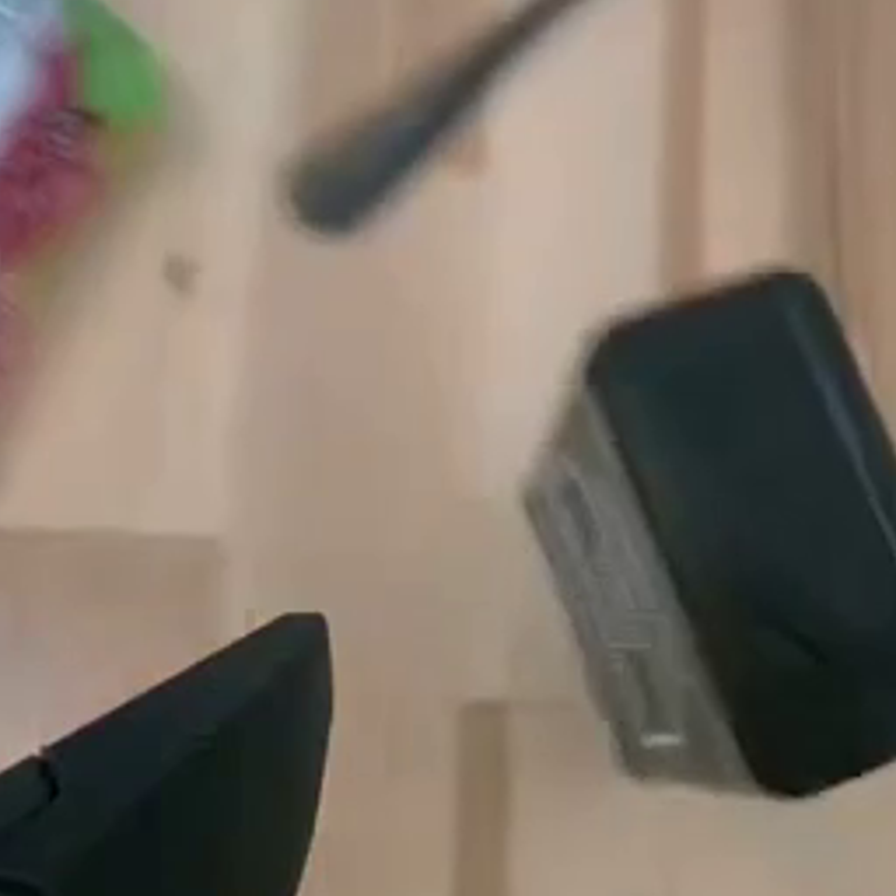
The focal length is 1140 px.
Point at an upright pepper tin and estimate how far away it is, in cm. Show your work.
Pixel: (747, 537)
Opposite edges: (637, 317), (836, 781)
Apparent size = sqrt((836 - 637)^2 + (781 - 317)^2) = 505 px
Physical size ≈ 5.5 cm
Distance from the camera = focal length * physical size / apparent size = 1140 * 5.5 / 505 = 12.4 cm
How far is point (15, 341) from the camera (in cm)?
20.2
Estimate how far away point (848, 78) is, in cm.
23.7
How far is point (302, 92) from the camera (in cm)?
22.2
